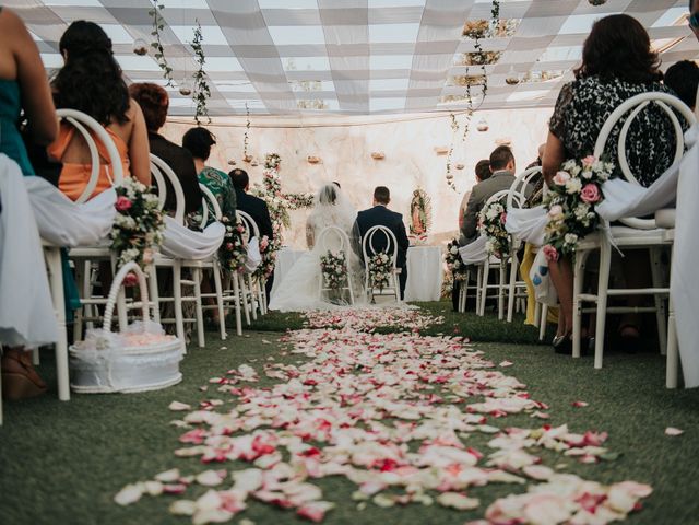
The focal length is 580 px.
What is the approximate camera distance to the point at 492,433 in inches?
53.2

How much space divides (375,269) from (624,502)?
5.87m

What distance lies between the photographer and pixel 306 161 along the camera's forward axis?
40.7ft

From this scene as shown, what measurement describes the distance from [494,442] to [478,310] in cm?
380

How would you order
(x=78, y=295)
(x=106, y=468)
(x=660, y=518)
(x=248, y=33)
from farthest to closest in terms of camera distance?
(x=248, y=33) → (x=78, y=295) → (x=106, y=468) → (x=660, y=518)

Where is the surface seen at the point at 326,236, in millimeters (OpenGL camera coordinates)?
(-263, 288, -6520)

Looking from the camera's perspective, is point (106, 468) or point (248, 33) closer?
point (106, 468)

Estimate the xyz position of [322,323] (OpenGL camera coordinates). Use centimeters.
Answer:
(-20, -45, -430)

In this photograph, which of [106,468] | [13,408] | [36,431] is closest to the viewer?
[106,468]

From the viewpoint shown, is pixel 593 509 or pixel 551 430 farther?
pixel 551 430

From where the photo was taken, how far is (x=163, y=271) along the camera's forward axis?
130 inches

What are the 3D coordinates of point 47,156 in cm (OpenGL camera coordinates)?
(-106, 37, -204)

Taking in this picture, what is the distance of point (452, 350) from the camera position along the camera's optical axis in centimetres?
272

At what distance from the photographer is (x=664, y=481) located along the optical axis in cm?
104

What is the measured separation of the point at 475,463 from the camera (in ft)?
3.69

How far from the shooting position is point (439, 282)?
843 cm

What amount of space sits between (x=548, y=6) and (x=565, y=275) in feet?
17.5

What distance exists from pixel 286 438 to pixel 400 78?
8.73m

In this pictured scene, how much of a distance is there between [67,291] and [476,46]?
259 inches

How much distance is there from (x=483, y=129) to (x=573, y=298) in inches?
290

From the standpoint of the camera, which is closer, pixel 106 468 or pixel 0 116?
pixel 106 468

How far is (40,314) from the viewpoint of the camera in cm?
149

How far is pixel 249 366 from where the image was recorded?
7.50ft
